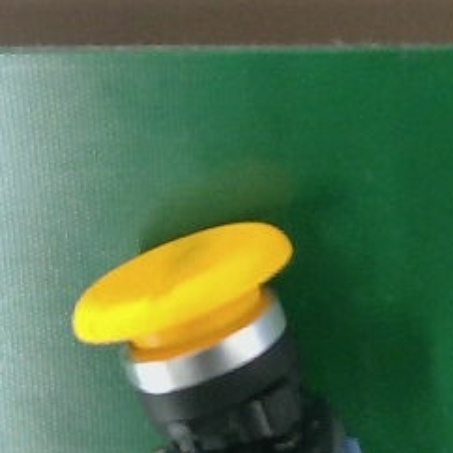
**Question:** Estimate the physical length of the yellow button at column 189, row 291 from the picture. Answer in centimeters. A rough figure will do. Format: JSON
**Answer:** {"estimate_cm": 4}

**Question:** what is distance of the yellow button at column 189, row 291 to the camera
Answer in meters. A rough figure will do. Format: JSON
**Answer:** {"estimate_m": 0.15}

